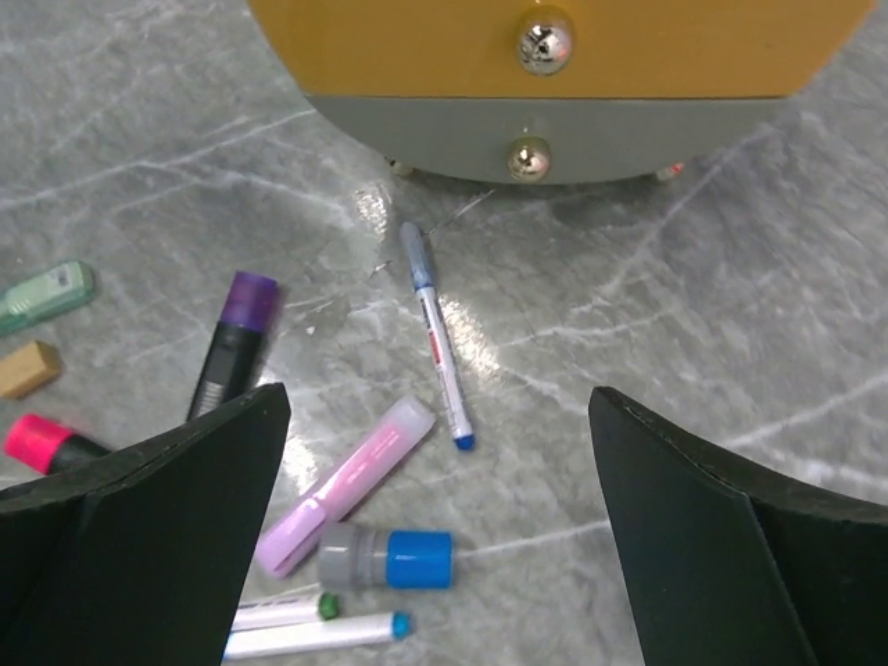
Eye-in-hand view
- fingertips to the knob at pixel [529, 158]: 161mm.
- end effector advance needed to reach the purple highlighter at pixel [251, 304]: 131mm.
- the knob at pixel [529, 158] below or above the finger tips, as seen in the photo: Above.
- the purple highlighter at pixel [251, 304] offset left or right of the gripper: Left: 113mm.
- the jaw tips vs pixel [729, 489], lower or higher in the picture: Higher.
